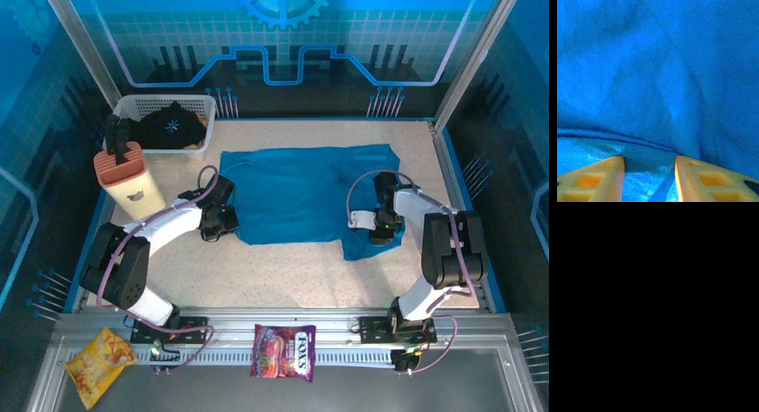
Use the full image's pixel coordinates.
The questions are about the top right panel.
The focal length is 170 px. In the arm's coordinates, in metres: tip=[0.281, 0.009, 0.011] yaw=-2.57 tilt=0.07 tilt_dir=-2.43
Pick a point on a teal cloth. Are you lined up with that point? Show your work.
Teal cloth: pixel (650, 84)
Where the gripper would land: (649, 163)
Offset right in the picture: about 0.001 m
Offset up in the picture: about 0.047 m
Picture right, in the arm's axes = (cos(yaw), sin(yaw)) = (cos(-2.57), sin(-2.57)) = (-0.841, -0.541)
Picture up, in the arm's axes = (-sin(yaw), cos(yaw)) = (0.541, -0.841)
Move = offset right * picture right + offset up * picture up = 0.001 * (-0.841, -0.541) + 0.047 * (0.541, -0.841) = (0.025, -0.040) m
Goal = tip + move = (0.281, 0.009) + (0.025, -0.040) = (0.306, -0.031) m
Length of the move = sqrt(0.025^2 + (-0.040)^2) = 0.047 m
Lined up (within 0.02 m)? 0.047 >= 0.02, so no
